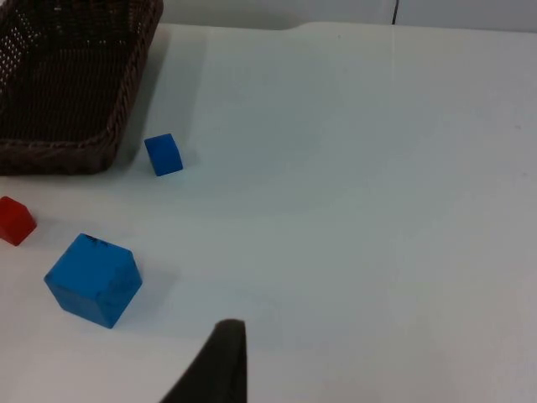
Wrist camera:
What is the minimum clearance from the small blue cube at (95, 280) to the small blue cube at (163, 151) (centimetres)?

12.1

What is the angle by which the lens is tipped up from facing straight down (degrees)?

41

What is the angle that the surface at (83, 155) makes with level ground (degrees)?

76

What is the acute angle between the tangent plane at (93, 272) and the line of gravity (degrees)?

88

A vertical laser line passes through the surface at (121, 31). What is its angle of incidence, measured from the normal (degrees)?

82

